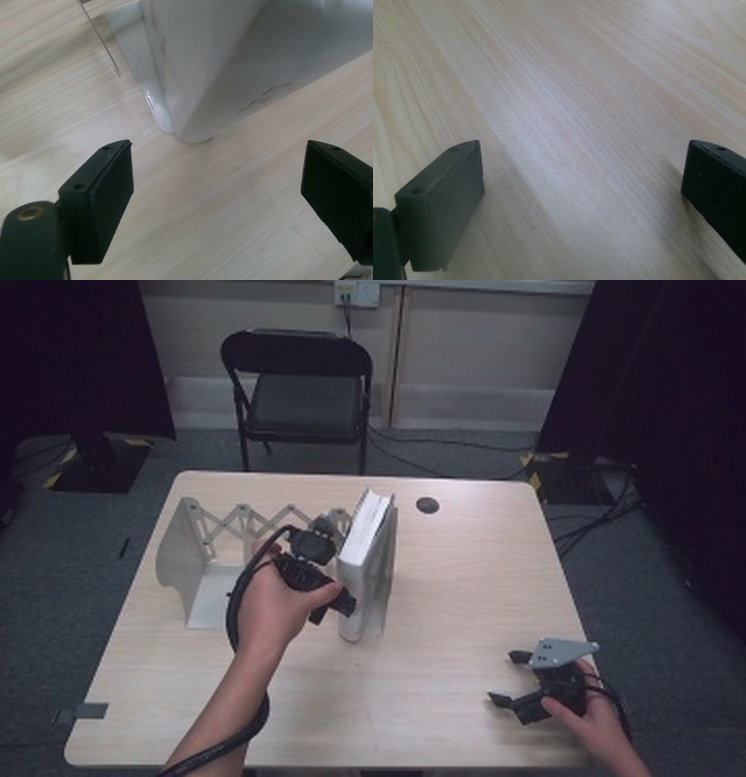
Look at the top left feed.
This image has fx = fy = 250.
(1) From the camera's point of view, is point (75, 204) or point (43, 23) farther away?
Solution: point (43, 23)
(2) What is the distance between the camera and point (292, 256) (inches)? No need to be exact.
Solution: 10 in
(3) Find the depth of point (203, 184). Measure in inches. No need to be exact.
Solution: 10 in
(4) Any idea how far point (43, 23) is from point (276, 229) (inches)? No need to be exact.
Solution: 12 in
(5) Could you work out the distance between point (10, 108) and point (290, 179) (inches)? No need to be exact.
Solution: 11 in
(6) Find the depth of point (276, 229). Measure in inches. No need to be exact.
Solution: 10 in
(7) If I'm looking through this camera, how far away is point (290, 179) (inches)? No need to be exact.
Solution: 10 in
